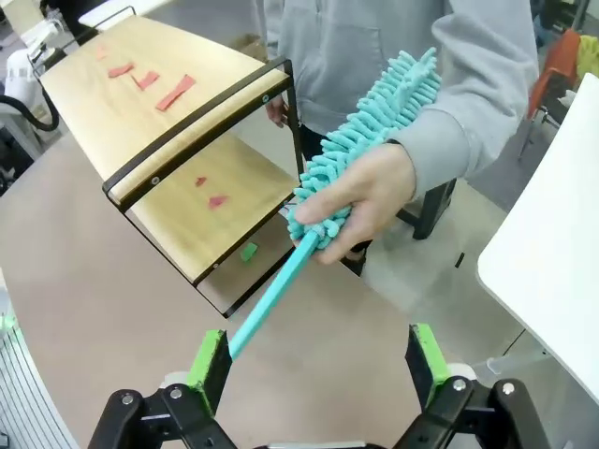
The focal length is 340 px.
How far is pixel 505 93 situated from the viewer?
310 millimetres

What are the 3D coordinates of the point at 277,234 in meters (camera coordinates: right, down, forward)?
(-0.037, 0.005, 0.616)

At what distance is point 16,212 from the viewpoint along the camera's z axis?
2.334 ft

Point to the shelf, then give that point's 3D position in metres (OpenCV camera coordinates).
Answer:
[94, 111], at (-0.236, -0.140, 0.328)

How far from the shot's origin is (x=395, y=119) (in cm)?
32.7

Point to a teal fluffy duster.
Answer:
(365, 139)

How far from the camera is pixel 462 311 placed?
1.357m

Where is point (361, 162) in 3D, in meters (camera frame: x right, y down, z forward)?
(0.056, -0.060, 0.286)

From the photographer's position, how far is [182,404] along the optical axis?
3.44 inches

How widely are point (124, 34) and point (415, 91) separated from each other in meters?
0.447

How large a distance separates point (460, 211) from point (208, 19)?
269.5 centimetres

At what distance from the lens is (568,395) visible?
1092 mm

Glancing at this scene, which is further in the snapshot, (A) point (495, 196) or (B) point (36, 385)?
(A) point (495, 196)

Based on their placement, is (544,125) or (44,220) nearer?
(44,220)

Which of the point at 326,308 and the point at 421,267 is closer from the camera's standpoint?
the point at 326,308

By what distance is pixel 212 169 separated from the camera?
0.496m

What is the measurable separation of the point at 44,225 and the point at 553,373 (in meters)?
2.030

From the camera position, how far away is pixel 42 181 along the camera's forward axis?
75.2 cm

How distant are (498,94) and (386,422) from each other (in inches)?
18.64
